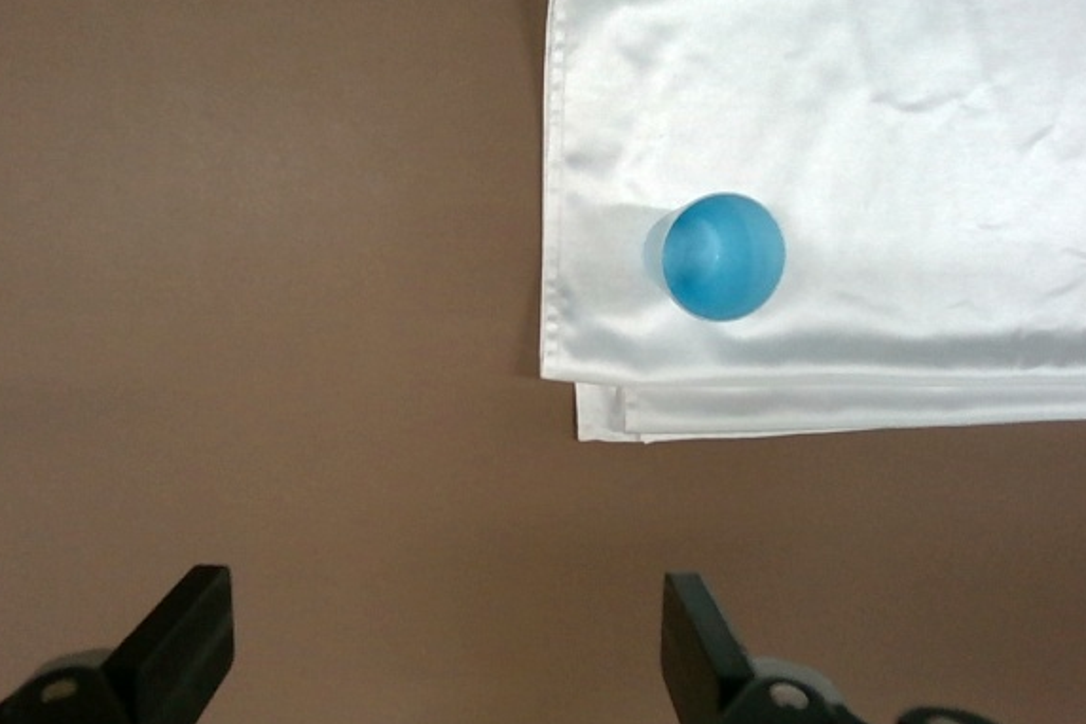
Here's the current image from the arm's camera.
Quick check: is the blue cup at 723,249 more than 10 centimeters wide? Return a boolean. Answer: false
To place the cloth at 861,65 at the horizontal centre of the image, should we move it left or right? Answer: left
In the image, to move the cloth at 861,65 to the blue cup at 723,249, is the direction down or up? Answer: down
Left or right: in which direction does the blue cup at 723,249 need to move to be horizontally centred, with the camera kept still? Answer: left
